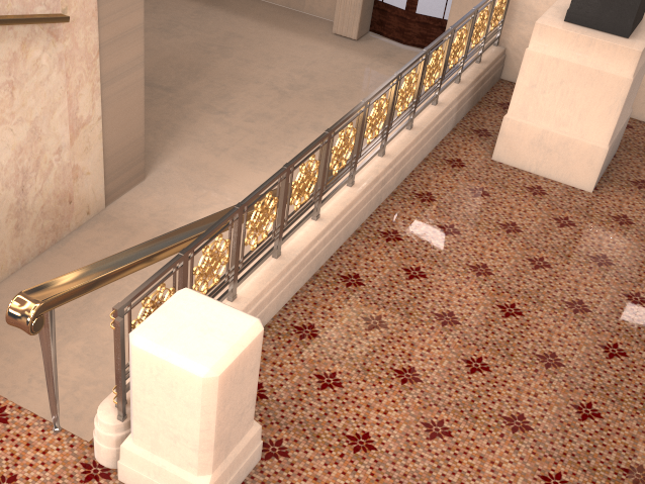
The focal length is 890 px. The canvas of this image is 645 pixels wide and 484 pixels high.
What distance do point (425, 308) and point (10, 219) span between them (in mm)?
5667

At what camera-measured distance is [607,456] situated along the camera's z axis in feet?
13.5

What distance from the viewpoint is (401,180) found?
5926 mm

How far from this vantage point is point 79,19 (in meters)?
9.06

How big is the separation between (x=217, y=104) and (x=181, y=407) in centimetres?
1031

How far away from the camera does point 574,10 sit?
580cm

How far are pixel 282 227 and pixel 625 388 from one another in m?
1.90

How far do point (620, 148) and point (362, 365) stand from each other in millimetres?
3246

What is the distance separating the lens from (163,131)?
40.3 feet

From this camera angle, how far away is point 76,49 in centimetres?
916

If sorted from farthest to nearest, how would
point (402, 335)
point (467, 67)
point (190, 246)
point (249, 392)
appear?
point (467, 67) → point (402, 335) → point (190, 246) → point (249, 392)

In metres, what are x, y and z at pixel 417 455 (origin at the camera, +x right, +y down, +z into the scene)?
(0.43, 0.96, 3.96)

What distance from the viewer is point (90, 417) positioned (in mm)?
7813

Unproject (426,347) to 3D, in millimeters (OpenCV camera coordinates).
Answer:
(532, 541, 4594)

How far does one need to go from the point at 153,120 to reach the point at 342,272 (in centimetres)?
809

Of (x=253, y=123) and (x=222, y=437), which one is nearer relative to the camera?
(x=222, y=437)

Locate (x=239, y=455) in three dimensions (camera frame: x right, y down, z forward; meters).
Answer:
(-0.34, 0.87, 3.56)

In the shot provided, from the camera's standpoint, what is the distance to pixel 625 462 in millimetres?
4097

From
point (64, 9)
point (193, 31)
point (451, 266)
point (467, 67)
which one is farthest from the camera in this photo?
point (193, 31)

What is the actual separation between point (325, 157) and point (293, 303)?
783 mm

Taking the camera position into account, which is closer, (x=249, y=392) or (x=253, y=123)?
(x=249, y=392)

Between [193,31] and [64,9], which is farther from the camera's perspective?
[193,31]

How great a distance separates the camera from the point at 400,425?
4100mm
